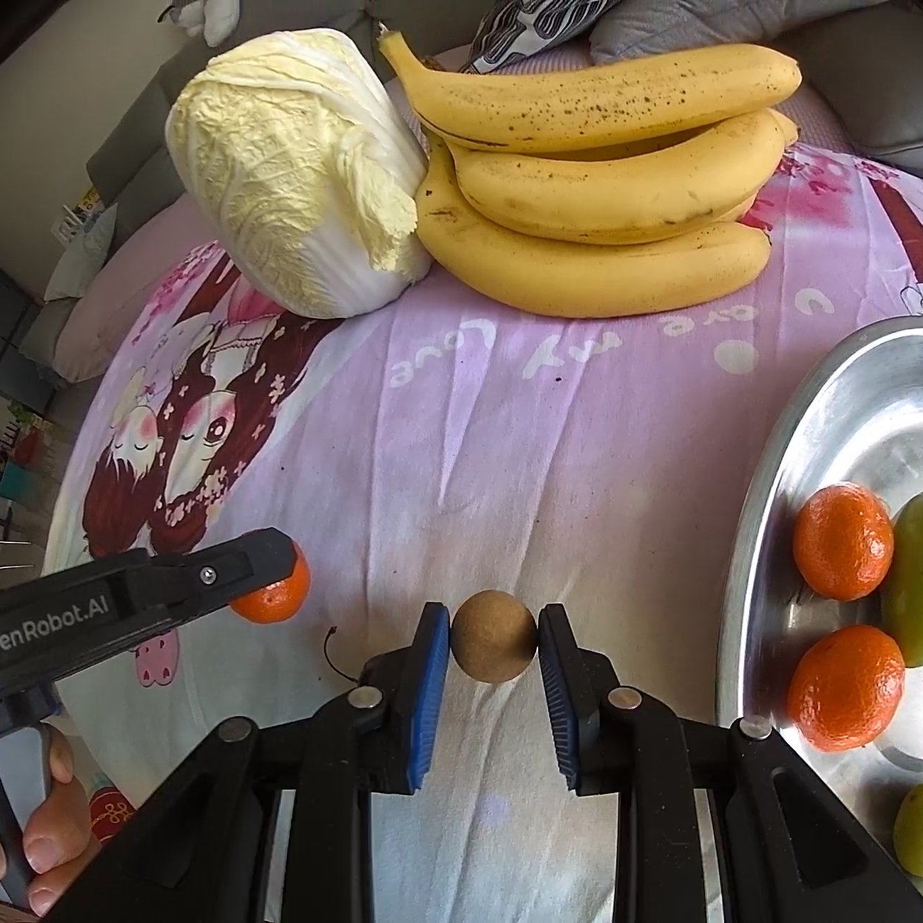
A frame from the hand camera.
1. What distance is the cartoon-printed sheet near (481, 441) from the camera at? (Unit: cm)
Approximately 18.0 cm.
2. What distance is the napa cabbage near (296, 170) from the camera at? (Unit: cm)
Approximately 12.0 cm.
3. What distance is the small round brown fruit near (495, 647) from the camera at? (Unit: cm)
Approximately 11.4 cm.
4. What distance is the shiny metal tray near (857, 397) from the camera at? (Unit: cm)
Approximately 11.3 cm.
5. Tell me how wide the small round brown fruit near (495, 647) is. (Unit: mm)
Probably around 26 mm.
